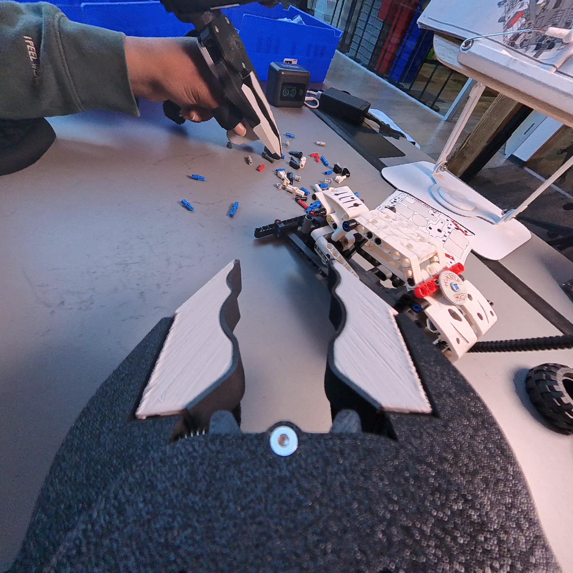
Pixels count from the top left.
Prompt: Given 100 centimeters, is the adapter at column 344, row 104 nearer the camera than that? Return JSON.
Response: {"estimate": true}

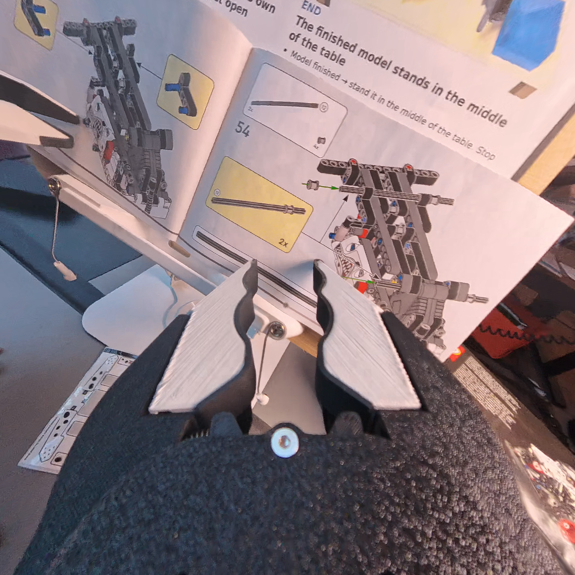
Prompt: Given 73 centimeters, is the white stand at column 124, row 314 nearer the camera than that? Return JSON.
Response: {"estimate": true}

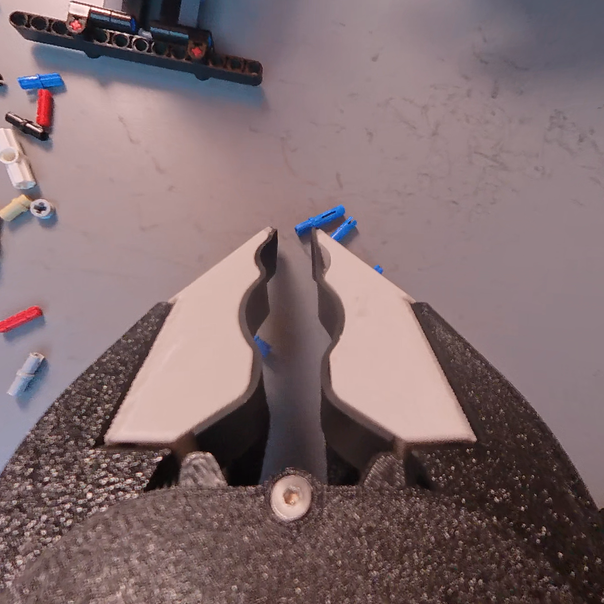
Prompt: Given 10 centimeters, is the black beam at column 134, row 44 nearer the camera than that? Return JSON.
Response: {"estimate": false}

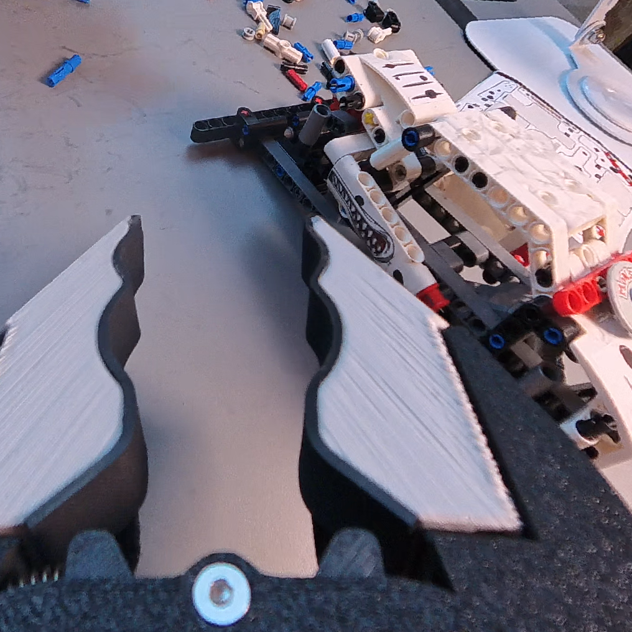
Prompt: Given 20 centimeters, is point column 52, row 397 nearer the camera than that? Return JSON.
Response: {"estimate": true}

